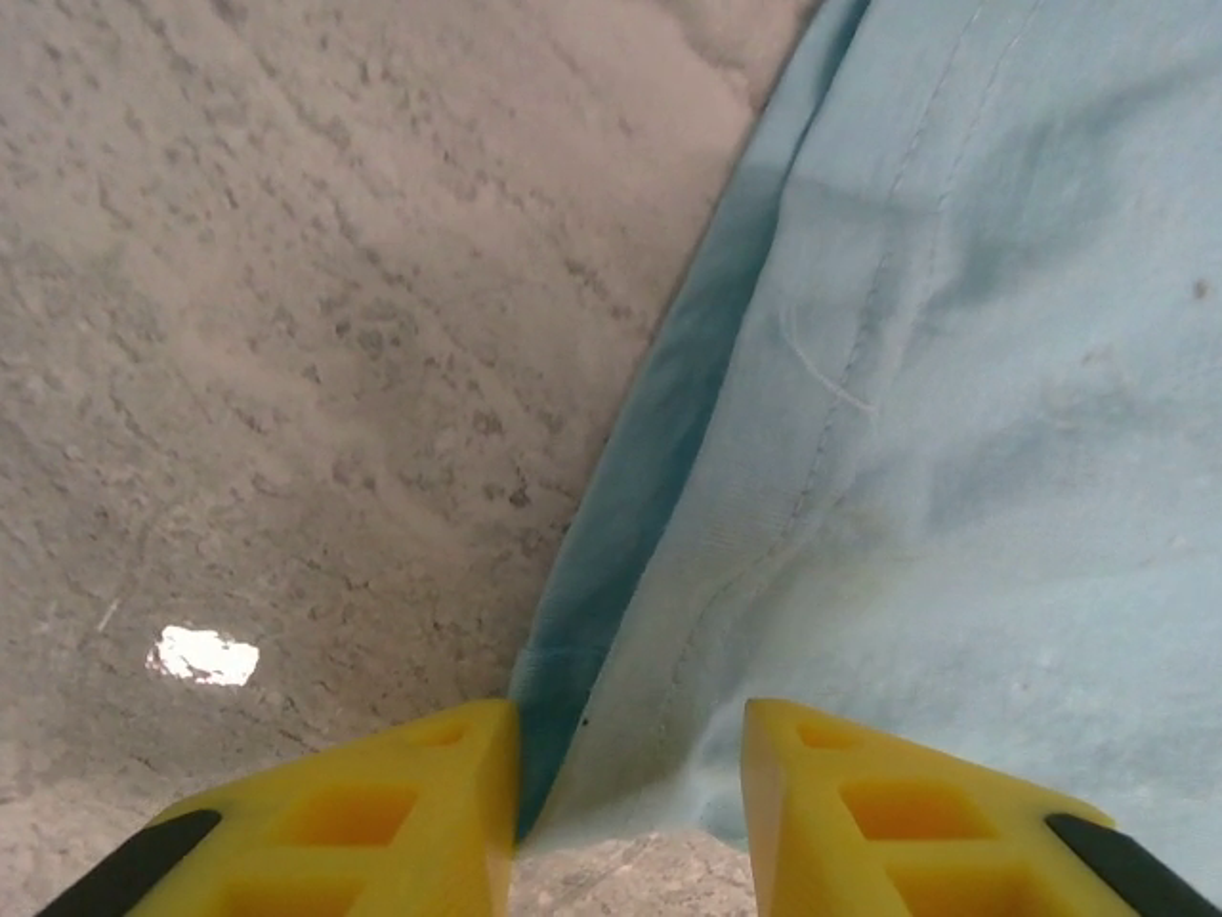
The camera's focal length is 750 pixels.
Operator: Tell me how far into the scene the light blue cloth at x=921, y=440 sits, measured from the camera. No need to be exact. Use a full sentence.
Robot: Looking through the camera, the light blue cloth at x=921, y=440 is about 105 mm away.
